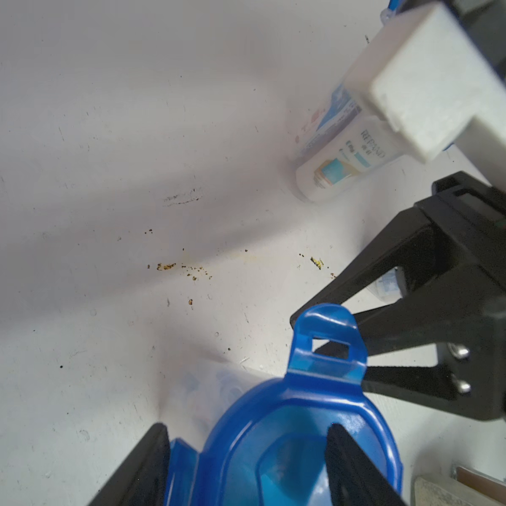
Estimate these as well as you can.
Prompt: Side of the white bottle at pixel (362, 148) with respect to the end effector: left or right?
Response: Right

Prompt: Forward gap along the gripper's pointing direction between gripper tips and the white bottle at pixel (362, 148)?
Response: About 15.9 centimetres

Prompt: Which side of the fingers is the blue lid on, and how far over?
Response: Right by 0.8 centimetres

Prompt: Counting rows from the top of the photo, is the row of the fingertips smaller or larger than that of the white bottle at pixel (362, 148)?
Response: Larger

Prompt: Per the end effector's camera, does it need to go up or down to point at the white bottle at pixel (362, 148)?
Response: Up

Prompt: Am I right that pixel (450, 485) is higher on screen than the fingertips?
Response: No

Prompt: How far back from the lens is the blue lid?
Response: About 9.3 centimetres

